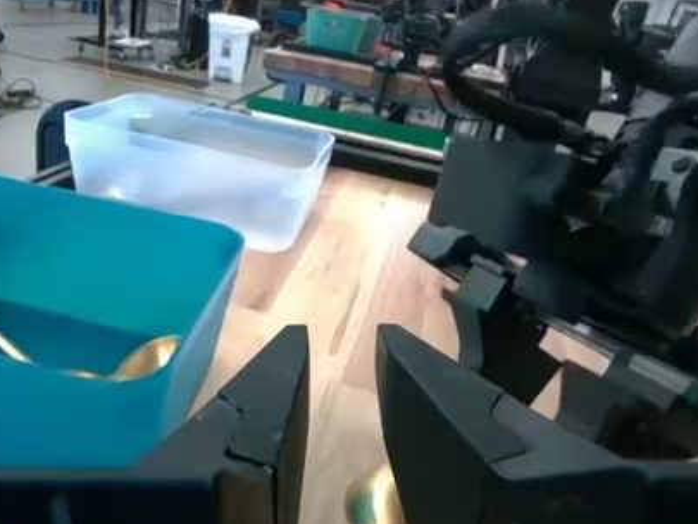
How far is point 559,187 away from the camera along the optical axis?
0.549 ft

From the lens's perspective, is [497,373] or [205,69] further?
[205,69]

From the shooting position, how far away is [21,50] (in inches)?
177.14

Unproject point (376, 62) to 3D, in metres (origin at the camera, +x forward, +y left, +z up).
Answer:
(1.633, -0.077, 0.580)

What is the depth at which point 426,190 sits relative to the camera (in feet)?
2.018

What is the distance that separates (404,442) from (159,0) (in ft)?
19.974

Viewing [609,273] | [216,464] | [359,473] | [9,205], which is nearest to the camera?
[216,464]

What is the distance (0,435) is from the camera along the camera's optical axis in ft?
0.551

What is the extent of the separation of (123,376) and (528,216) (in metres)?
0.184

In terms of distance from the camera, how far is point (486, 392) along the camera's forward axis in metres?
0.078

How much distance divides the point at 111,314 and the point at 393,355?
231 millimetres

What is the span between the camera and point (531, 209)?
6.77 inches

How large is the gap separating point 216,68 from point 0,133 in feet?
8.067

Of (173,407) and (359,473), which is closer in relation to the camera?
(173,407)

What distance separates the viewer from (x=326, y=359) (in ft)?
0.983

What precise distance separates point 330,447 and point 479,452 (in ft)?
0.628

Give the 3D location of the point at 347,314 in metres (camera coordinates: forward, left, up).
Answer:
(0.347, 0.002, -0.032)

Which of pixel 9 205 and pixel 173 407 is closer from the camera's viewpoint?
pixel 173 407

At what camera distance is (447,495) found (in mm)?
72

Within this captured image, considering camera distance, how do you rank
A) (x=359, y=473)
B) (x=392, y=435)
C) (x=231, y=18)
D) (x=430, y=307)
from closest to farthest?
1. (x=392, y=435)
2. (x=359, y=473)
3. (x=430, y=307)
4. (x=231, y=18)

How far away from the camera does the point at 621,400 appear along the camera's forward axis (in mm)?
179

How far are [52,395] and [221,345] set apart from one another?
13.3cm

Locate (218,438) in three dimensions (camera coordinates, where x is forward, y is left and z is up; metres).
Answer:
(0.061, 0.015, -0.020)
